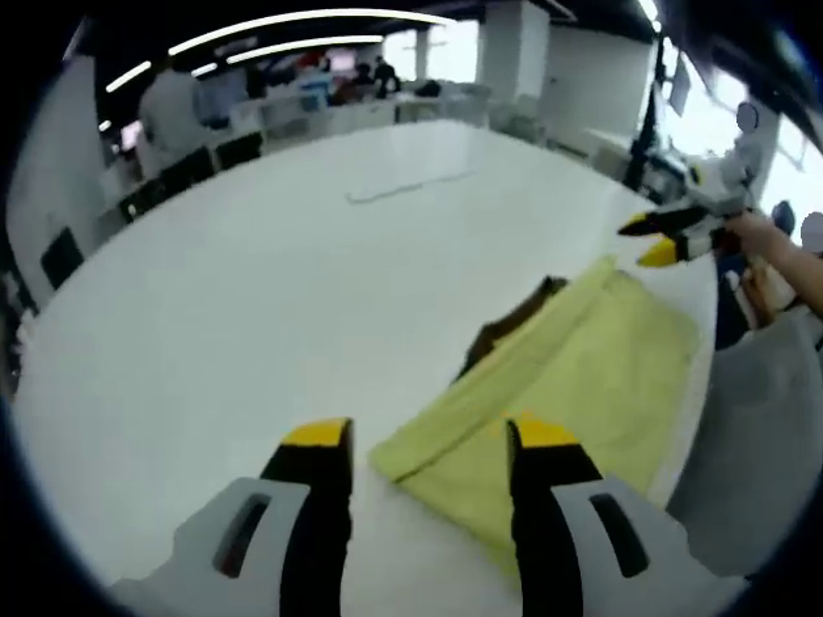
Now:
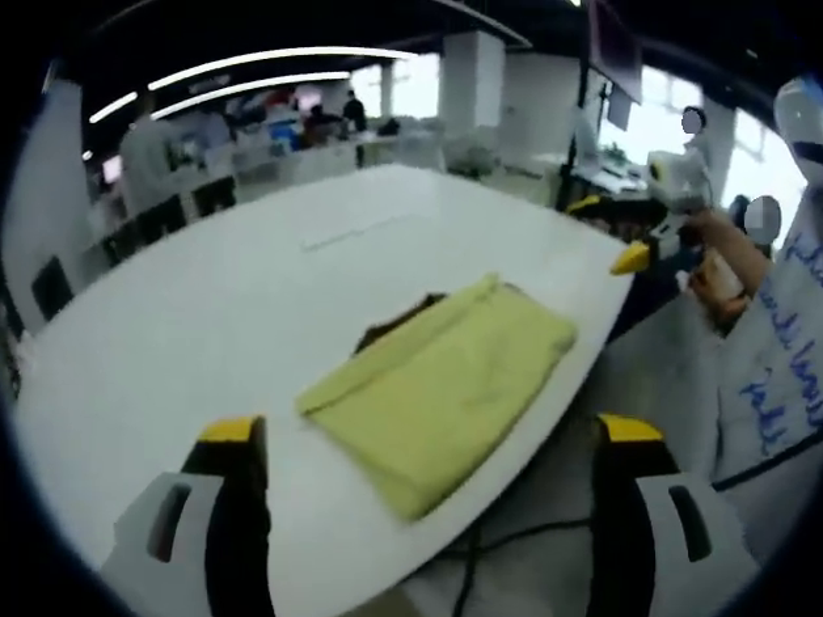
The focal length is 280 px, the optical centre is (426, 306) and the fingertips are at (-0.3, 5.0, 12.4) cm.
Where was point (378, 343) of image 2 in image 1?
[500, 350]
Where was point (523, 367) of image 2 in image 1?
[662, 382]
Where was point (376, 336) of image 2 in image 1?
[494, 337]
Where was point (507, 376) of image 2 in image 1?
[650, 396]
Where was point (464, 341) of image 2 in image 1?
[598, 344]
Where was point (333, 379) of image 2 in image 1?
[440, 417]
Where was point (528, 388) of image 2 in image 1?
[670, 410]
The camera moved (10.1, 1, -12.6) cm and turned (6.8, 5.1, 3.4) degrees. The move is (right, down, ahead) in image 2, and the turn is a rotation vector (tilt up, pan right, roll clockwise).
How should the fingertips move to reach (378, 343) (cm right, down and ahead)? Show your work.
In image 1: (500, 350)
Lens distortion: small
Without the rotation = (500, 350) rotated by (-6.8, -5.1, -3.4) degrees = (479, 380)
Disparity in x = 479 - 378 = 101 px
Pixels from centre = 479 - 426 = 53 px
Depth = (focal length × move right - pixels from centre × move ahead) / disparity = (280 × 10.1 - 53 × (-12.6)) / 101 = (2828 - (-667.8)) / 101 = 3495.8 / 101 = 34.6 cm
Right of the camera ≈ -6.2 cm
Down from the camera ≈ 4.8 cm
From the fingertips = (right, down, depth) - fingertips = (-6.2, 4.8, 34.6) - (-0.3, 5.0, 12.4) = (-5.9, -0.2, 22.2) cm
Between the fingers? no
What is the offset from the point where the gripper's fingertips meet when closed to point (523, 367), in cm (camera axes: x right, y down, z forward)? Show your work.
In image 1: (662, 382)
Lens distortion: too large to triangulate
Depth by eye ≈ 33.4 cm
Right of the camera ≈ 12.3 cm
Down from the camera ≈ 7.8 cm
From the fingertips = (right, down, depth) - fingertips = (12.3, 7.8, 33.4) - (-0.3, 5.0, 12.4) = (12.6, 2.8, 21.0) cm
Between the fingers? no
